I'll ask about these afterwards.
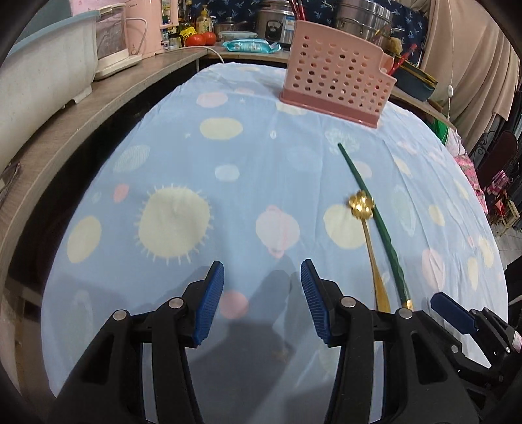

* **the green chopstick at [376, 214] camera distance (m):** 0.17
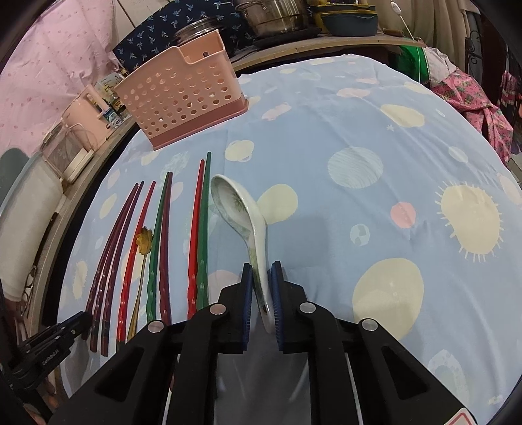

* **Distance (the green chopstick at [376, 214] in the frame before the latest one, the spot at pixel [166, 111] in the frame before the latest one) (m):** 0.30
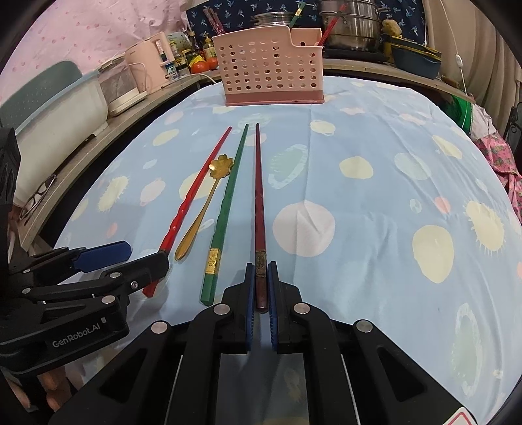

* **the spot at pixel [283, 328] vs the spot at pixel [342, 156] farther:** spot at pixel [342, 156]
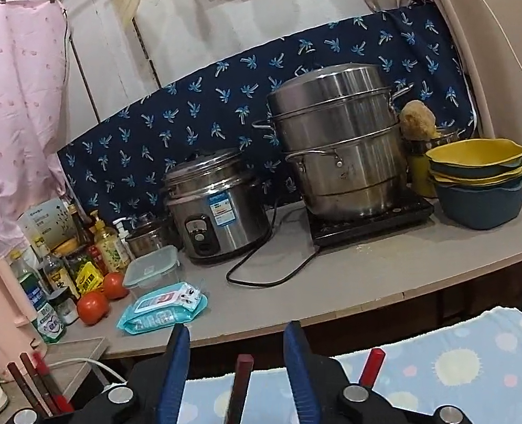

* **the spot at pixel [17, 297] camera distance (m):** 0.50
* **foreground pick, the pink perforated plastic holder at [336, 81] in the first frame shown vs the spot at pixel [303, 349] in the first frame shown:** spot at pixel [303, 349] in the first frame shown
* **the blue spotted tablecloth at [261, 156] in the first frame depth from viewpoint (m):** 0.20
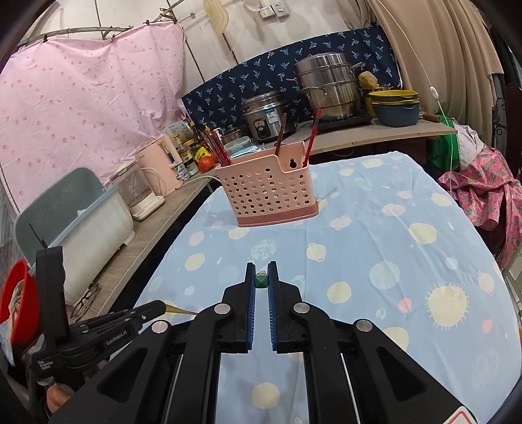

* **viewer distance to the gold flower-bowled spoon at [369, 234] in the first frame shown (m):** 0.16
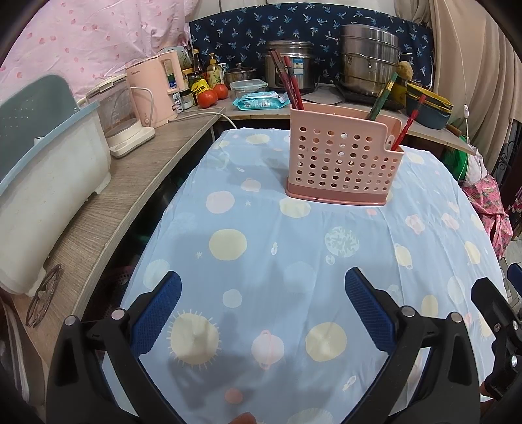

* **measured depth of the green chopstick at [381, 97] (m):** 0.23
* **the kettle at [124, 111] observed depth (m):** 0.50
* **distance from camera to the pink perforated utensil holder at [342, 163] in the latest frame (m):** 0.27
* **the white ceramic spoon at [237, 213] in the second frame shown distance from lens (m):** 0.15
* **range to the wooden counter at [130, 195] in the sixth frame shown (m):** 0.30
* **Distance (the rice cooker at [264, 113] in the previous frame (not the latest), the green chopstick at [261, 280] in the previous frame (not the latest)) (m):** 0.98
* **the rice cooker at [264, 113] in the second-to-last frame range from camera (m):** 0.92
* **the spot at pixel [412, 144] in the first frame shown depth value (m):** 0.29
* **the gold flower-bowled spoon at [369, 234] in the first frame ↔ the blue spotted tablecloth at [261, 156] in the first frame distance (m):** 0.13
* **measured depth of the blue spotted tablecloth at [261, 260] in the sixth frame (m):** 0.25
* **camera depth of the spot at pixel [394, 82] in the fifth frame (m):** 0.74
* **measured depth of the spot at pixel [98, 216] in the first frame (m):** 0.14
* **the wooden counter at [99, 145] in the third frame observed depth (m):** 0.30
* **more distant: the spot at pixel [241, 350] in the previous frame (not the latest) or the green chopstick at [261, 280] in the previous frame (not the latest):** green chopstick at [261, 280] in the previous frame (not the latest)
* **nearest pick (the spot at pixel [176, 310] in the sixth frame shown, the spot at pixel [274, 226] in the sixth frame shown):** spot at pixel [176, 310] in the sixth frame shown
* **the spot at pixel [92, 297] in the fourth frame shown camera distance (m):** 0.71
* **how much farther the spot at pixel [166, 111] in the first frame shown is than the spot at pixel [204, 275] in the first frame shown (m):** 0.12
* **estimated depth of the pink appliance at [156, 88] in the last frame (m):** 0.48
